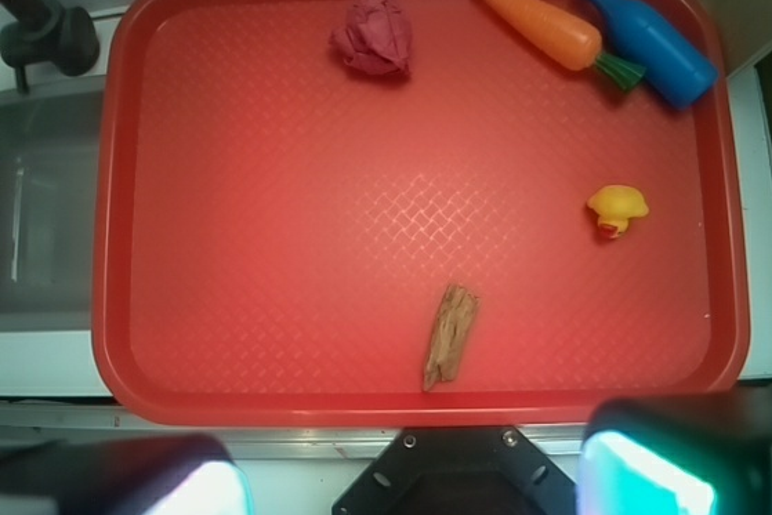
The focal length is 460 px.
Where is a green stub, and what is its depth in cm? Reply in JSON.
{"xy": [620, 71], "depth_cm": 28.3}
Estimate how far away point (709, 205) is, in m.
0.290
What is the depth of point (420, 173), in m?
0.294
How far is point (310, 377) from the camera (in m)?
0.284
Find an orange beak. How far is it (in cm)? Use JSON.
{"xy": [611, 229], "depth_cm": 28.5}
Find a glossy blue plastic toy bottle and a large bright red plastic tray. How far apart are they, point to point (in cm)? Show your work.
Glossy blue plastic toy bottle: at (652, 37), depth ≈ 27.2 cm
Large bright red plastic tray: at (275, 242), depth ≈ 29.1 cm
Offset in the image plane ≈ 27.0 cm
Depth offset = 29.1 - 27.2 = 1.9 cm
Straight-line distance = √(offset in the image plane² + depth offset²) = √(27.0² + 1.9²) = 27.1 cm
